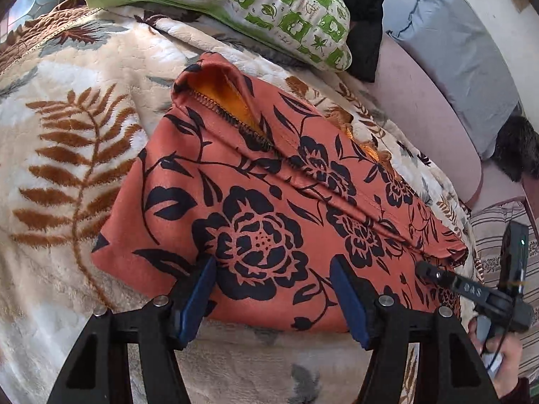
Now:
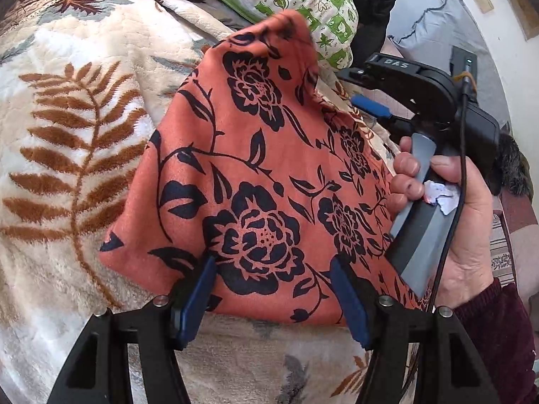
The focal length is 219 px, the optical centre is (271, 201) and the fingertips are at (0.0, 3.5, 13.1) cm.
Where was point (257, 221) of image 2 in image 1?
[251, 224]
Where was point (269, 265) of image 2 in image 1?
[266, 269]
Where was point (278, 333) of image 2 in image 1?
[283, 341]
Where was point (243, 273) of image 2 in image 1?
[238, 277]
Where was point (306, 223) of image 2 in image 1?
[310, 226]
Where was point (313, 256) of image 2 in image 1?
[318, 260]
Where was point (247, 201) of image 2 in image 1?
[240, 204]
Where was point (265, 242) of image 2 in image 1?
[260, 245]
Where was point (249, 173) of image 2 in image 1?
[241, 178]
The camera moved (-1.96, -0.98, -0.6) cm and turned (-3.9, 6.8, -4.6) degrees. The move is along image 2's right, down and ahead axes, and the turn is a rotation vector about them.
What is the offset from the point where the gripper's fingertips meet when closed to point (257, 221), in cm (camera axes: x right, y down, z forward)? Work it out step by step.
In image 1: (251, 224)
Lens distortion: small
Corrected for the turn = (251, 224) rotated by (3.9, -6.8, 4.6) degrees = (223, 207)
Shift in x = 223 - 257 = -34 px
Pixels from centre = 223 - 271 = -48 px
Depth = (focal length × move right - pixels from centre × move ahead) / shift = (219 × (-1.96) - (-48) × (-0.6)) / (-34) = (-429.24 - 28.8) / (-34) = -458.04 / (-34) = 13.5 cm
Right of the camera = (x - centre x) × depth / focal length = (257 - 271) × 13.5 / 219 = -0.9 cm
Down from the camera = (y - centre y) × depth / focal length = (221 - 201) × 13.5 / 219 = 1.2 cm
From the fingertips = (right, down, depth) - fingertips = (-0.9, 1.2, 13.5) - (0.0, 3.5, 13.1) = (-0.9, -2.3, 0.4) cm
Between the fingers? no
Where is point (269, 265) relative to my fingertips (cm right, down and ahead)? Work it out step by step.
In image 1: (266, 269)
Lens distortion: small
Corrected for the turn = (266, 269) rotated by (3.9, -6.8, 4.6) degrees = (235, 252)
Shift in x = 235 - 269 = -34 px
Pixels from centre = 235 - 271 = -36 px
Depth = (focal length × move right - pixels from centre × move ahead) / shift = (219 × (-1.96) - (-36) × (-0.6)) / (-34) = (-429.24 - 21.6) / (-34) = -450.84 / (-34) = 13.3 cm
Right of the camera = (x - centre x) × depth / focal length = (269 - 271) × 13.3 / 219 = -0.1 cm
Down from the camera = (y - centre y) × depth / focal length = (265 - 201) × 13.3 / 219 = 3.9 cm
From the fingertips = (right, down, depth) - fingertips = (-0.1, 3.9, 13.3) - (0.0, 3.5, 13.1) = (-0.1, 0.4, 0.2) cm
Between the fingers? yes
